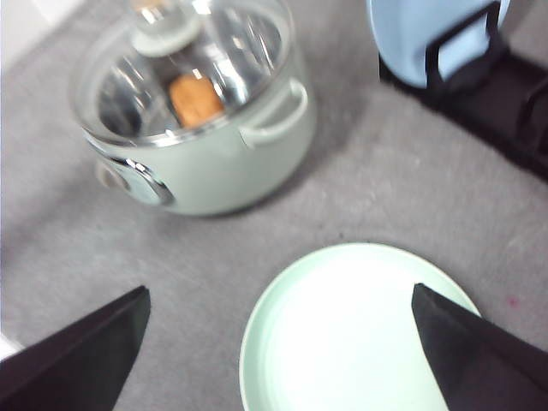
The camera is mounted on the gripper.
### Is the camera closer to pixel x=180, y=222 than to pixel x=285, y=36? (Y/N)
N

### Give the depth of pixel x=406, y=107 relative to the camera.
Approximately 47.1 cm

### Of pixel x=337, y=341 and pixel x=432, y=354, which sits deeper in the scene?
Pixel x=337, y=341

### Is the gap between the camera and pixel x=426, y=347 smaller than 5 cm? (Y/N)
N

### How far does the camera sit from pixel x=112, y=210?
Approximately 49.3 cm

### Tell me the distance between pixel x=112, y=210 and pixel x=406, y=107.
Approximately 38.7 cm

